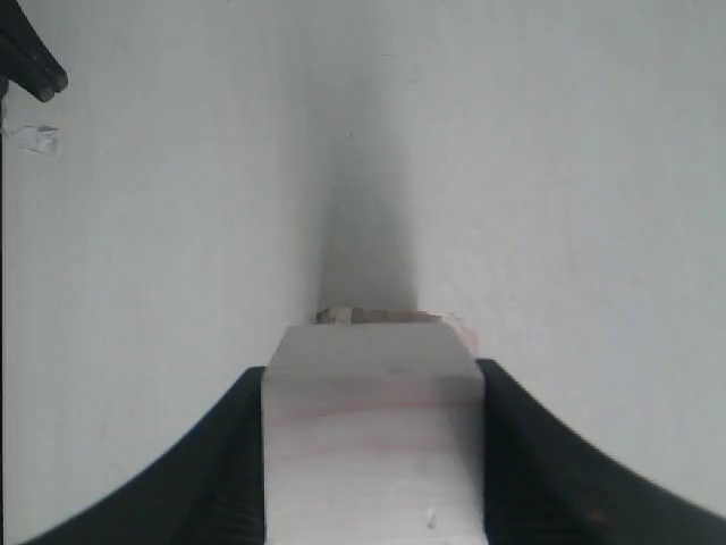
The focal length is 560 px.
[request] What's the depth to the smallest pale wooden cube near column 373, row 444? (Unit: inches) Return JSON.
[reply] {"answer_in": 4.4}
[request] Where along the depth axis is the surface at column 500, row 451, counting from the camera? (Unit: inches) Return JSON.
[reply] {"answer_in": 3.7}
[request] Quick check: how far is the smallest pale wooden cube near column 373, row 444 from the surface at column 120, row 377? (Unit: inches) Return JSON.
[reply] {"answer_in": 12.9}
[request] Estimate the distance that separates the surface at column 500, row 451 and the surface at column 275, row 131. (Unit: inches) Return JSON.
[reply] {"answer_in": 15.0}
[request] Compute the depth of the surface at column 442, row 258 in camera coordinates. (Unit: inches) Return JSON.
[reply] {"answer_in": 17.4}
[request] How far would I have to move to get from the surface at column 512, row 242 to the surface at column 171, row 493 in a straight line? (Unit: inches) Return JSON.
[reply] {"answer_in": 16.3}
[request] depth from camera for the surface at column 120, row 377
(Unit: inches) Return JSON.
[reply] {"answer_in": 15.3}
